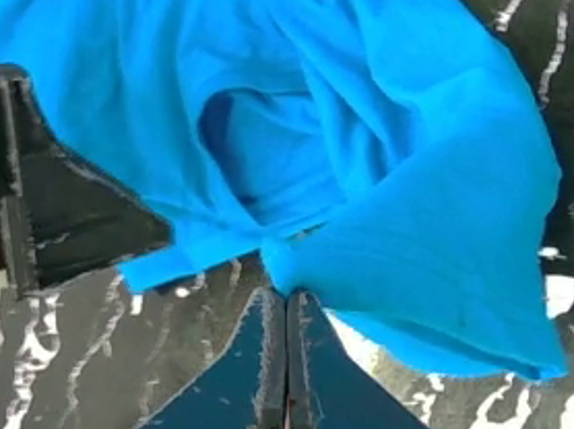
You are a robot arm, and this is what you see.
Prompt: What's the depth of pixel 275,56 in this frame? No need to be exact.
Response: 18 in

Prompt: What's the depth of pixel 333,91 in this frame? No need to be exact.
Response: 16 in

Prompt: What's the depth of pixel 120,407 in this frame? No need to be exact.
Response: 19 in

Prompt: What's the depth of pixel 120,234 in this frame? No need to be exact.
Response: 15 in

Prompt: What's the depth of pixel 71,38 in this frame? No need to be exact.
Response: 20 in

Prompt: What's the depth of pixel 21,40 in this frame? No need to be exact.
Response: 21 in

